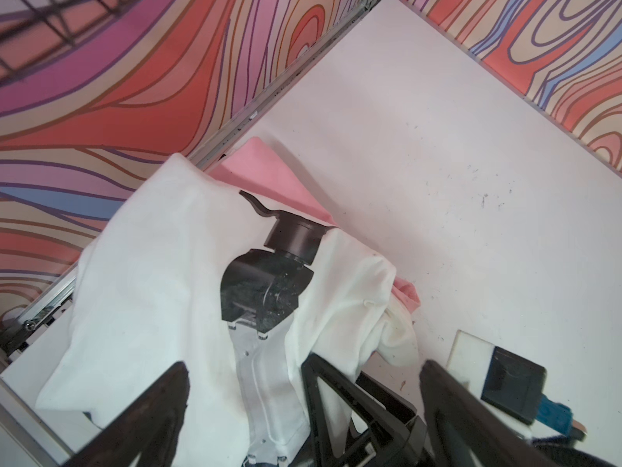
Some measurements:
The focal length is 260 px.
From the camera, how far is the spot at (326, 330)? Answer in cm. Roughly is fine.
Estimated at 19 centimetres.
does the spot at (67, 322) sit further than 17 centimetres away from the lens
Yes.
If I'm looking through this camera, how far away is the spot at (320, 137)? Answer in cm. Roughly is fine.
Somewhere near 36 centimetres.
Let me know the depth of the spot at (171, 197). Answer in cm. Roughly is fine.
Somewhere near 20 centimetres.
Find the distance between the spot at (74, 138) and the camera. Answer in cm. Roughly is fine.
Maybe 22 centimetres.
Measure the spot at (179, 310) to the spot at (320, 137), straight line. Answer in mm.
Just about 266 millimetres.
